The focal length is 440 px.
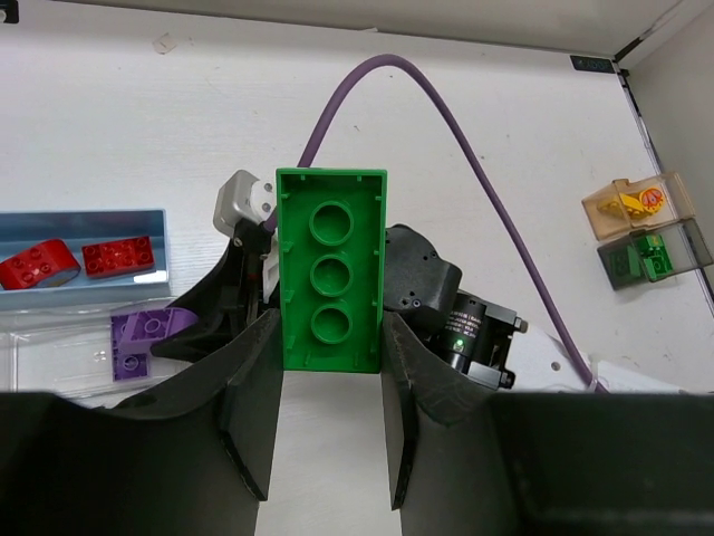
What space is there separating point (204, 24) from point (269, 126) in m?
0.168

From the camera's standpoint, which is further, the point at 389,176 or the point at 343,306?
the point at 389,176

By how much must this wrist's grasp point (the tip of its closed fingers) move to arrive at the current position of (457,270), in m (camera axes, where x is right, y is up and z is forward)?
(0.076, 0.018, 0.133)

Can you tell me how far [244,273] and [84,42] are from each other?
1.370 feet

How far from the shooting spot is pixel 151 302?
453 mm

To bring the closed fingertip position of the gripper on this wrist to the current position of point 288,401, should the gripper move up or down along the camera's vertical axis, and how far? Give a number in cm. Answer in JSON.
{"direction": "down", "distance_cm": 12.5}

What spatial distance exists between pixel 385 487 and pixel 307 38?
0.603 meters

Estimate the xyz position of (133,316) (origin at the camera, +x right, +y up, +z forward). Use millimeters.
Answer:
(-212, -44, 428)

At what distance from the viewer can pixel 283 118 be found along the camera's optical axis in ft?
1.892

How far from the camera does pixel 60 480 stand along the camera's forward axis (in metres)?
0.040

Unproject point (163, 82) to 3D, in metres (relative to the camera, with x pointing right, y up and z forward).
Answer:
(-0.228, 0.234, 0.535)

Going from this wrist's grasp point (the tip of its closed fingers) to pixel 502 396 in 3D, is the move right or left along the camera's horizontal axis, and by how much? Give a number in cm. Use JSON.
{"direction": "right", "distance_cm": 1.9}

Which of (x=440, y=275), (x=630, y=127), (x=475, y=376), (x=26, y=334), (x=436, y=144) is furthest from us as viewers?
(x=630, y=127)

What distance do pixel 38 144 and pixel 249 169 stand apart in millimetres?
225

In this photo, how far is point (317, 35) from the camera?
25.00 inches

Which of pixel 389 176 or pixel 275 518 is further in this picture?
pixel 389 176

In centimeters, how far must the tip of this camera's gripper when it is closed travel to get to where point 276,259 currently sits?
16.6

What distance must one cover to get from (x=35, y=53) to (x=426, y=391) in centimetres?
61.7

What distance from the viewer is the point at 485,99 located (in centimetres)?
71.2

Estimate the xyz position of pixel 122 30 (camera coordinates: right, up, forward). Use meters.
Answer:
(-0.280, 0.299, 0.536)

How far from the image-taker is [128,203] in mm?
482

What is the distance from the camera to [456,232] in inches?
24.31

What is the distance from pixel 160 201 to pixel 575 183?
64.0 cm

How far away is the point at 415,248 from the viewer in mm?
281

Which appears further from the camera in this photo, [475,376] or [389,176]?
[389,176]

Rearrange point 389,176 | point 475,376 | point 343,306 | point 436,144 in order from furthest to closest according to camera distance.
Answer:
point 436,144 → point 389,176 → point 475,376 → point 343,306

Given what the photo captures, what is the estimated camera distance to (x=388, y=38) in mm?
680
